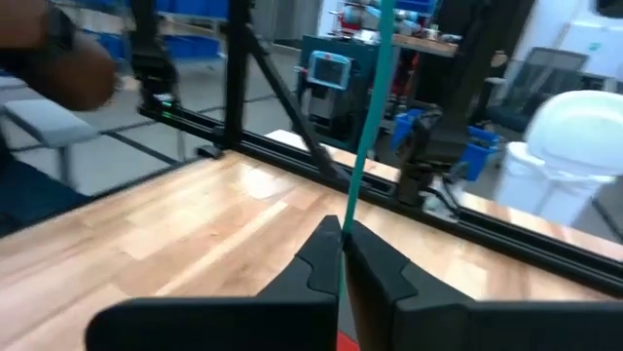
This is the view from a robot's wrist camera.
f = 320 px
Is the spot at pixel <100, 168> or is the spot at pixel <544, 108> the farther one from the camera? The spot at pixel <100, 168>
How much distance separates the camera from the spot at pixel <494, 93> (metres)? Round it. 2.9 m
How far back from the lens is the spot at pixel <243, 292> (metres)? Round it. 0.3 m
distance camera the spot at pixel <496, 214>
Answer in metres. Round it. 0.6 m
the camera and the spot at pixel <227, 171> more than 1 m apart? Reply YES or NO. NO
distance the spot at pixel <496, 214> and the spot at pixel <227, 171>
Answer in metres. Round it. 0.5 m
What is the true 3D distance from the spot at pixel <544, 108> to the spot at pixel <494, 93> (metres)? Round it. 1.6 m
